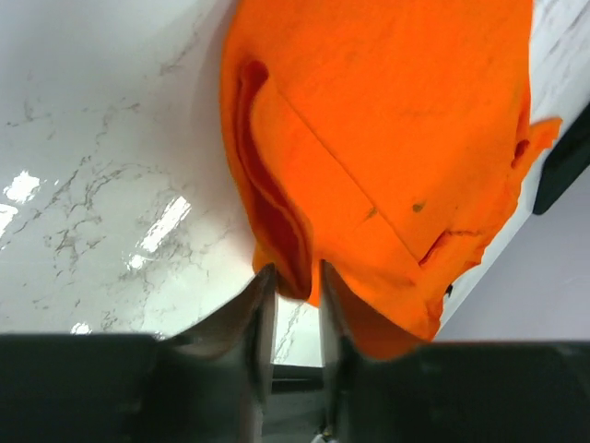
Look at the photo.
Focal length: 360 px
the surface at 154,263 distance to camera = 190 millimetres
deeper object, the surface at 269,301 vs the surface at 241,166 = the surface at 241,166
the surface at 414,254 distance from lens = 425 millimetres
Distance (the surface at 241,166, the surface at 479,110) = 257 millimetres
camera depth of the surface at 35,207 = 138 millimetres
the surface at 486,17 observed depth = 265 millimetres
the surface at 479,110 camera range = 330 millimetres
